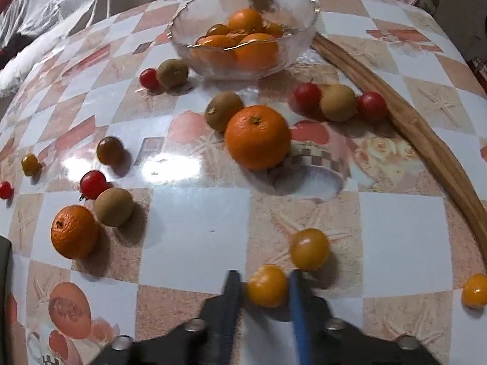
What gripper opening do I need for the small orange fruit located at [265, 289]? 2.0 centimeters
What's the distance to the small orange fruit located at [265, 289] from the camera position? 11.1 centimeters
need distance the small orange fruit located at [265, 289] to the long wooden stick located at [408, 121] 14.9 centimeters
